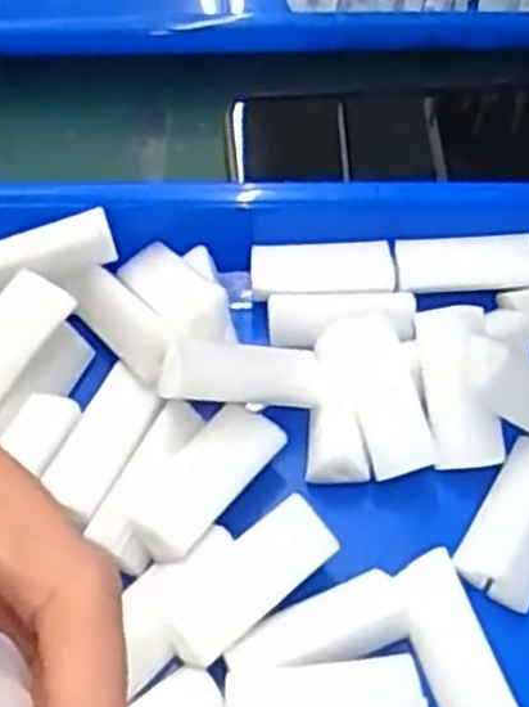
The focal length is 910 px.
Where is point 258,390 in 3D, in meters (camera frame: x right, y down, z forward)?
(-0.002, 0.010, 0.264)

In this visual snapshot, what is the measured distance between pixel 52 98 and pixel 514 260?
19.8 cm

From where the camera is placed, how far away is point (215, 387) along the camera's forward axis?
10.12 inches

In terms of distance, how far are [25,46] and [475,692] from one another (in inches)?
11.32

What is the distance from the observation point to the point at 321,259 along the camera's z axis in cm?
29.7

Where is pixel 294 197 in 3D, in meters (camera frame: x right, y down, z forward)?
(0.010, -0.051, 0.291)

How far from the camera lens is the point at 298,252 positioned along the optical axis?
0.298m

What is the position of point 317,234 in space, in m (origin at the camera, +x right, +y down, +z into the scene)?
(0.017, -0.039, 0.296)

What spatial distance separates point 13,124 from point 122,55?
0.053 metres

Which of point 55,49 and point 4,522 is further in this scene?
point 55,49

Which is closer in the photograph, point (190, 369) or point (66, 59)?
point (190, 369)

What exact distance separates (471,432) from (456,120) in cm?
23.3

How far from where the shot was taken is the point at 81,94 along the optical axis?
1.196ft

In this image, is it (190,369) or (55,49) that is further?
(55,49)

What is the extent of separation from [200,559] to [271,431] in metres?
0.040

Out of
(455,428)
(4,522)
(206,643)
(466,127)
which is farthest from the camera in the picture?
(466,127)

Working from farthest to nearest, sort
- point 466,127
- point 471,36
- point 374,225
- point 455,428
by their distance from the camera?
1. point 466,127
2. point 471,36
3. point 374,225
4. point 455,428

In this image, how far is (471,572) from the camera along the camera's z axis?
9.58 inches

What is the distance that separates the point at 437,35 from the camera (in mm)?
361

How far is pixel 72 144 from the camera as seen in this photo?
0.354 metres

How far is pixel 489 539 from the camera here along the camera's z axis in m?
0.247

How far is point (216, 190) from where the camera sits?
29.2cm

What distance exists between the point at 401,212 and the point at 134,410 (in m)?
0.107
